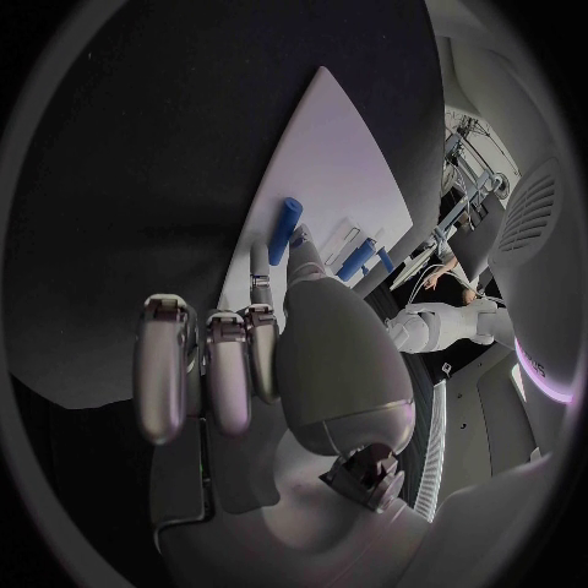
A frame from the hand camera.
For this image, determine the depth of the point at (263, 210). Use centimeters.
The depth is 11 cm.
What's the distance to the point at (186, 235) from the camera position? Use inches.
It's about 4 in away.
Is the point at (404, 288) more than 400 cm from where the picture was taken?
No
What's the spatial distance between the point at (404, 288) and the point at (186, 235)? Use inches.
Around 107 in, point to point.
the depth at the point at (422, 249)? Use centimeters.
135 cm.
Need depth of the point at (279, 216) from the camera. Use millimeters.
Roughly 119 mm.
